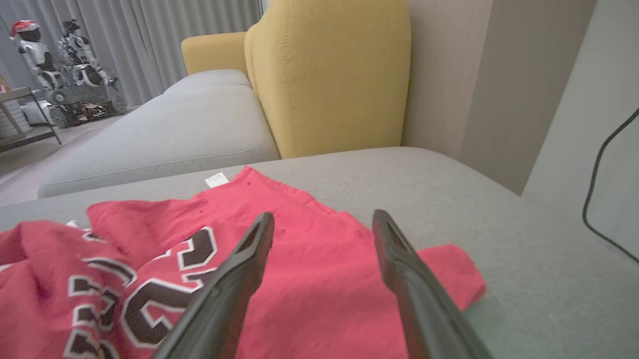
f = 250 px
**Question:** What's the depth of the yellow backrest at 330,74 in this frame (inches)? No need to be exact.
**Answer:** about 19 inches

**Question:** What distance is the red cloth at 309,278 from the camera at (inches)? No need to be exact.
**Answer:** about 7 inches

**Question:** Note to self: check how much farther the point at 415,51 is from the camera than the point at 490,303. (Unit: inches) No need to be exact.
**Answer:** about 14 inches

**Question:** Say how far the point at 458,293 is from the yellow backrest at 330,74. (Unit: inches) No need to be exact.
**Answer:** about 18 inches

